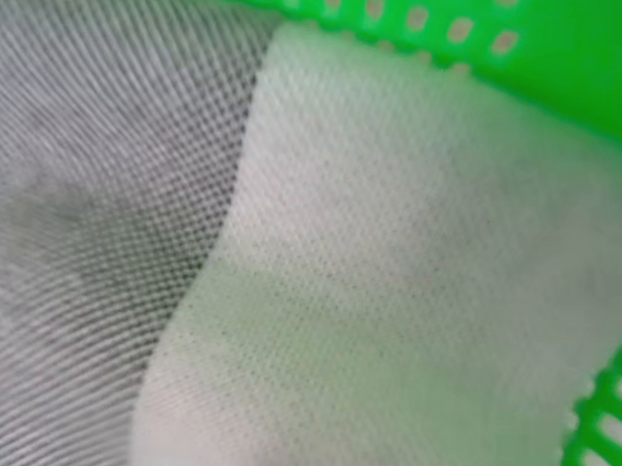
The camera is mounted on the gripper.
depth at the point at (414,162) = 10.7cm
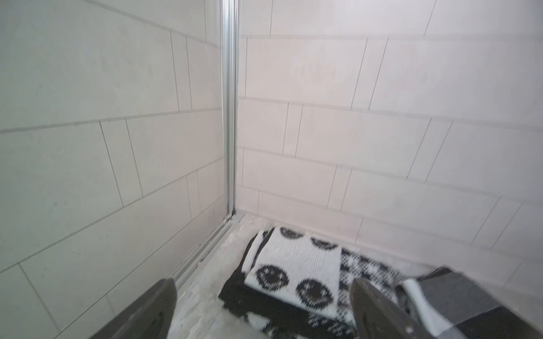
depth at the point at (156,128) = 32.6cm
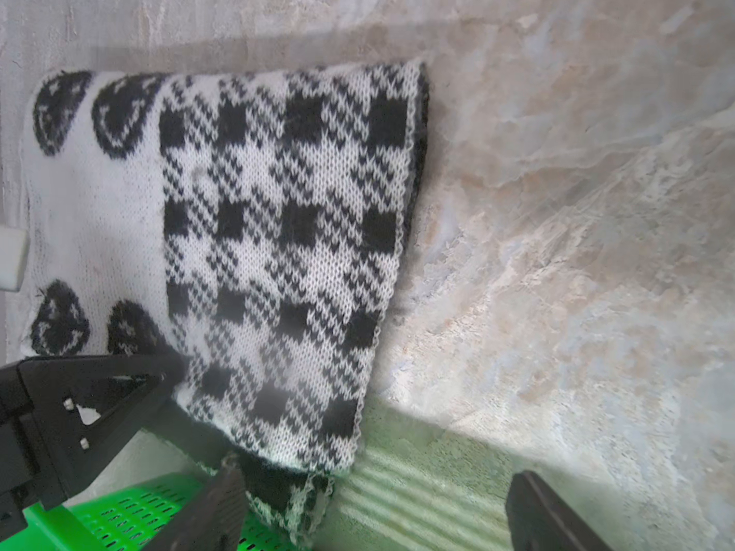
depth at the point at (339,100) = 16.9cm
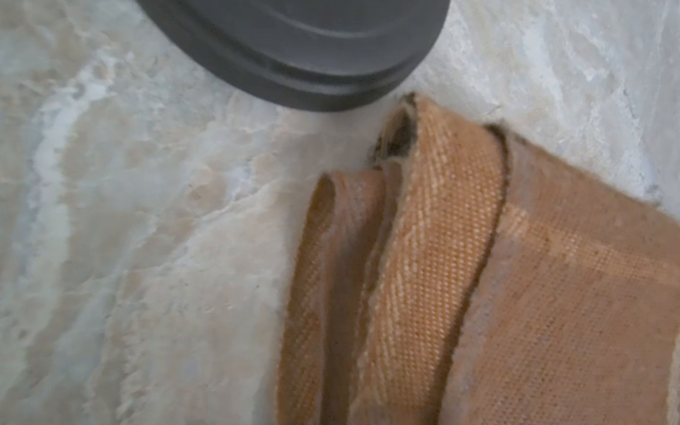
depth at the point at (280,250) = 10.6cm
